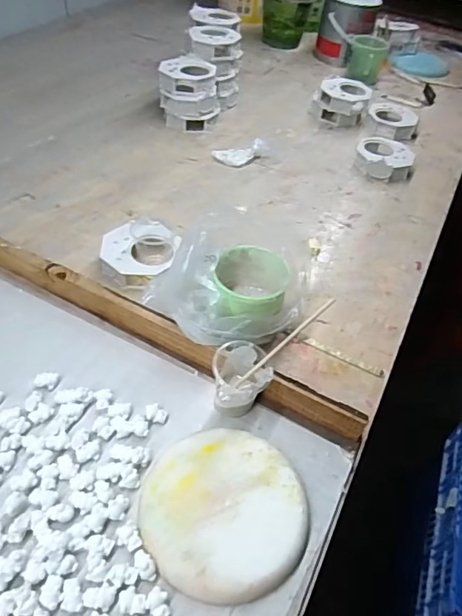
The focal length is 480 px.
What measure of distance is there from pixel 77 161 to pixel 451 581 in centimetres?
104.9

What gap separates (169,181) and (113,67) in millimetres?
510

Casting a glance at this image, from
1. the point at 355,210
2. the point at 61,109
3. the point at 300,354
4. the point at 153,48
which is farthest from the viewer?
the point at 153,48

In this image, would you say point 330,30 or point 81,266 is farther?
point 330,30

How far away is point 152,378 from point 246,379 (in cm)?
11.9

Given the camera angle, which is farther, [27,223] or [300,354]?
[27,223]

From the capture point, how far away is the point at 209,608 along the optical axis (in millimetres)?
426

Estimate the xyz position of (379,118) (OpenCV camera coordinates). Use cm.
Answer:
(34.3, -43.9, 110.8)

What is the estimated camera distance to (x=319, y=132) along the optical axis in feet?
3.522

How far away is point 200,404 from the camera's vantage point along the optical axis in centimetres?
56.9

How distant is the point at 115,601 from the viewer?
0.417m

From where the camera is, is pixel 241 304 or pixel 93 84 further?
pixel 93 84

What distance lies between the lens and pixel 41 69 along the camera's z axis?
1.183 m

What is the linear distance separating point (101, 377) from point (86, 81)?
2.887ft

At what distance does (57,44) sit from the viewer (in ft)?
4.159

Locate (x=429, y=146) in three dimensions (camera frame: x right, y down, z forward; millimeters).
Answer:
(459, -374, 1108)

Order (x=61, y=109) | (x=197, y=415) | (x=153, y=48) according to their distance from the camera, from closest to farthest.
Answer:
(x=197, y=415) → (x=61, y=109) → (x=153, y=48)

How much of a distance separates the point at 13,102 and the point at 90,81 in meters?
0.188

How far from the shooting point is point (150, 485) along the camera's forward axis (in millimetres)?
483

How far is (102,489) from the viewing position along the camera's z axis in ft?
1.562

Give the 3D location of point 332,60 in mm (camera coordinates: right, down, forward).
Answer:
(294, -715, 1385)

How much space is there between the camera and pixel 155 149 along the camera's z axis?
3.123ft

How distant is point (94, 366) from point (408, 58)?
1332 mm
